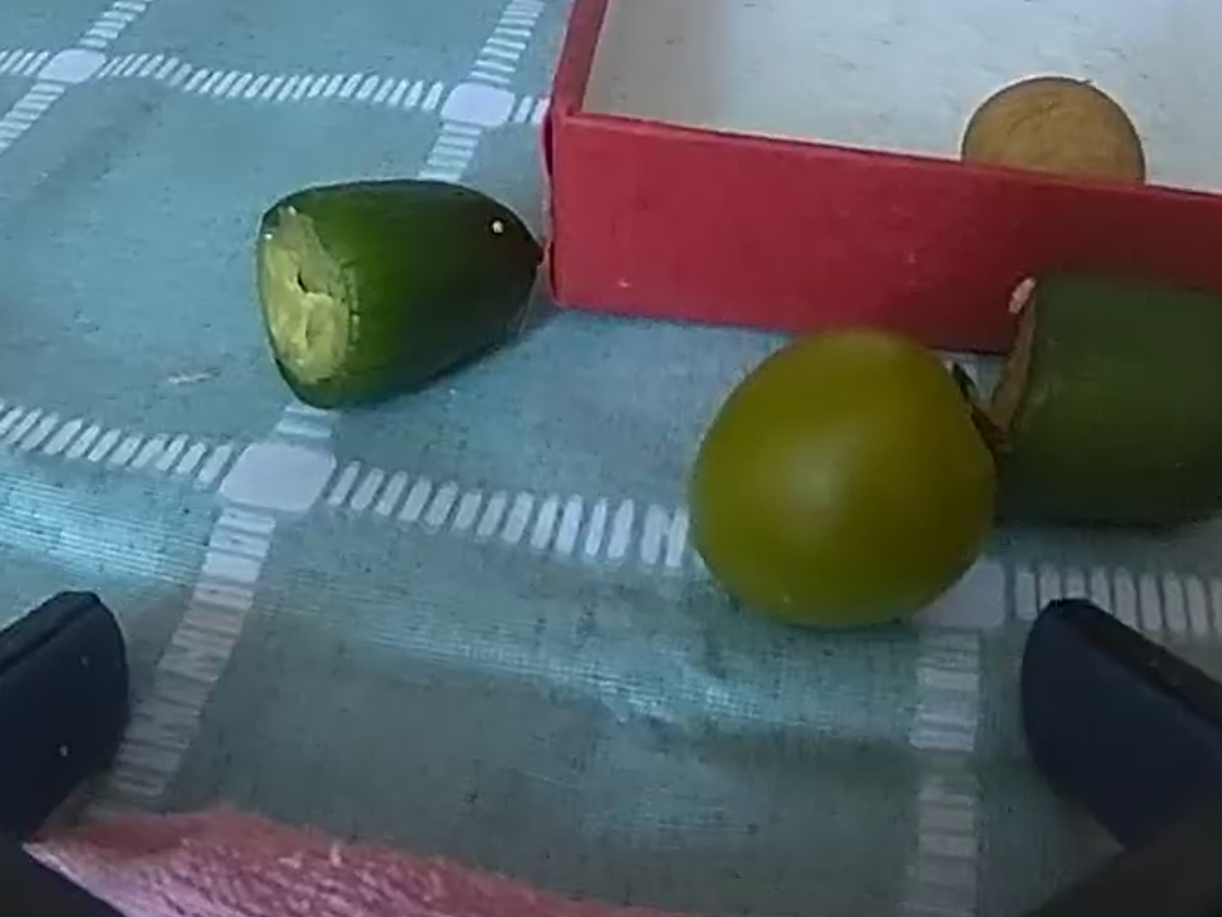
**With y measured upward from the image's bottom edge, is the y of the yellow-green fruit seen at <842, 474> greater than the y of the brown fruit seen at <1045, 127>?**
no

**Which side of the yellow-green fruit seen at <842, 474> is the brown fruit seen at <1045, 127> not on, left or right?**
left

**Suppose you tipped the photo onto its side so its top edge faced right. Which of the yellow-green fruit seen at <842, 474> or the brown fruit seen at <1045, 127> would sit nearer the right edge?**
the brown fruit

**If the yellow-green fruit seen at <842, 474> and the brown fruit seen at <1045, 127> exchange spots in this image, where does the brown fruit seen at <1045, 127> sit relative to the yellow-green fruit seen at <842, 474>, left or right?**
left

